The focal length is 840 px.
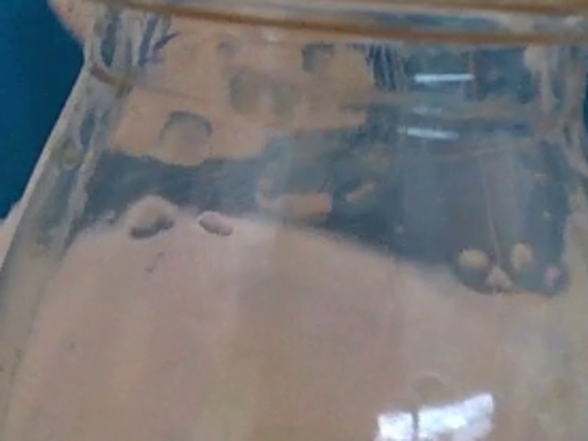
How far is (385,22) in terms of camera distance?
0.067 m

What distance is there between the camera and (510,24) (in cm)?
7.0

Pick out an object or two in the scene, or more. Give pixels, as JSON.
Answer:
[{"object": "clear orange-capped bottle", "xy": [306, 395]}]

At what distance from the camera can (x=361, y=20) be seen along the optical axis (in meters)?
0.067

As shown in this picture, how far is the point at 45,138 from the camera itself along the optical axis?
1.461 feet

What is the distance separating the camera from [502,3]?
0.069m

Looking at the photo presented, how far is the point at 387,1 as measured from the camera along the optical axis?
6.6cm
